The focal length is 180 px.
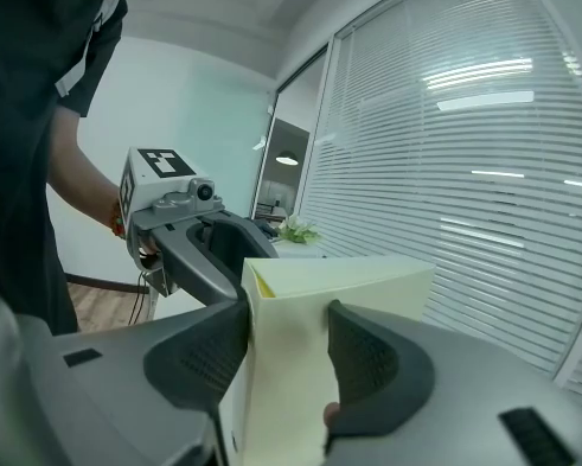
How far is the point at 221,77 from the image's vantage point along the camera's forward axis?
51.40 inches

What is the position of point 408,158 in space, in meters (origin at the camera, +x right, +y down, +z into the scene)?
(0.378, -0.234, 0.483)

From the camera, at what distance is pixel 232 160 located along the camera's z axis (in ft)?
5.176

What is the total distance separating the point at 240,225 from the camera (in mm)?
189

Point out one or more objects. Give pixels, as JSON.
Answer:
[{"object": "box", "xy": [287, 393]}]

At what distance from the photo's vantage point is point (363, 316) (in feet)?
0.255

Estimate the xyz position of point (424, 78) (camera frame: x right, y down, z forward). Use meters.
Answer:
(0.467, -0.519, 0.398)

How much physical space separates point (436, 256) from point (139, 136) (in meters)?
2.102

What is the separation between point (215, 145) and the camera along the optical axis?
147.2 centimetres

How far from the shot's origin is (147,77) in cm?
101.4

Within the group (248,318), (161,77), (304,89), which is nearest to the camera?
(248,318)

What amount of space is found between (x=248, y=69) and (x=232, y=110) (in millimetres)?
520

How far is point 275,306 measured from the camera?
0.087m

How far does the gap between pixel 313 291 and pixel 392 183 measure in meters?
0.578

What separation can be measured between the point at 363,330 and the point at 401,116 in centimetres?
71.7

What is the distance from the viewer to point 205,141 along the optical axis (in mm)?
1429

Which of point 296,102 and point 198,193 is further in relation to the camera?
point 296,102

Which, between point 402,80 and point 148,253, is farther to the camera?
point 402,80
